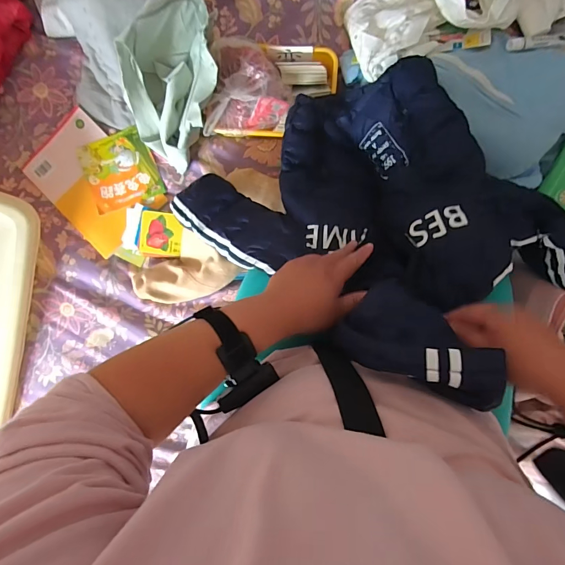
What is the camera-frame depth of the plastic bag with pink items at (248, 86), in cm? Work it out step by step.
Opposite edges: (245, 39), (245, 136)
Actual size across the view ≈ 16.7 cm
Size in pixels = 136 − 39 = 97 px
Focal length ≈ 370 px
Distance = focal length × actual size ÷ size in pixels = 370 × 16.7 ÷ 97 = 63.7 cm
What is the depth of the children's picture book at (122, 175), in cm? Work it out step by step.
Opposite edges: (121, 130), (150, 204)
Actual size across the view ≈ 15.3 cm
Size in pixels = √((150 − 121)² + (204 − 130)²) = 79 px
Distance = focal length × actual size ÷ size in pixels = 370 × 15.3 ÷ 79 = 71.7 cm
